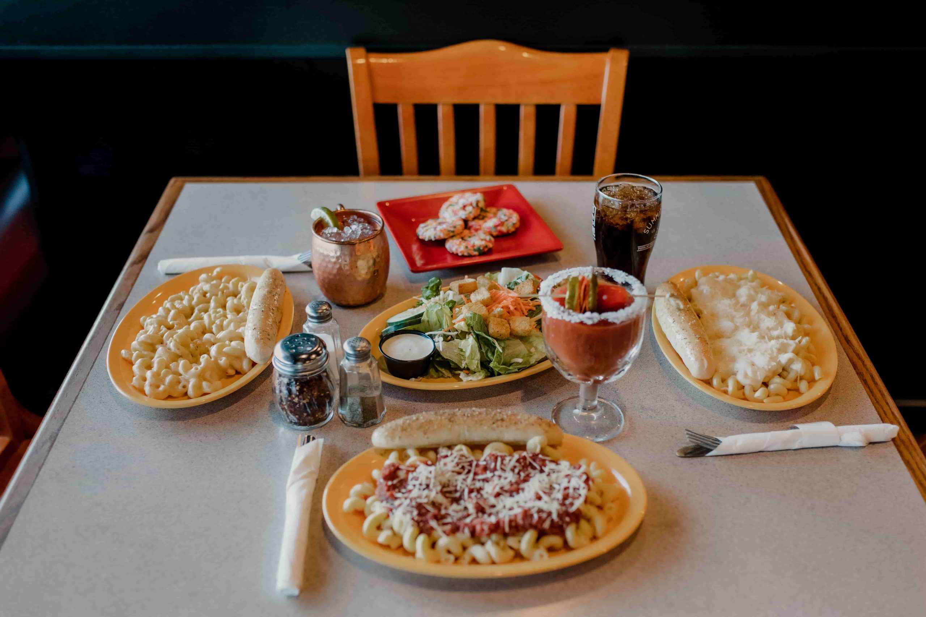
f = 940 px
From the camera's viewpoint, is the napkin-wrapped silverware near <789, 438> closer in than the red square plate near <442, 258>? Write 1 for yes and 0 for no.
1
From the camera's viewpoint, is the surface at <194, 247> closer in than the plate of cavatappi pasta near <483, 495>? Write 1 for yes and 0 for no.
0
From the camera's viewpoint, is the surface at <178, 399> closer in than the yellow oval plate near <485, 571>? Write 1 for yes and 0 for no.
0
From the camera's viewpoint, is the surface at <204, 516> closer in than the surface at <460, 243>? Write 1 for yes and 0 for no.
1
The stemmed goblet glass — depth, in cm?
around 88.3 centimetres
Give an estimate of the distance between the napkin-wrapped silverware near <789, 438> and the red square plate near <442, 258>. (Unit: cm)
around 52.3 centimetres
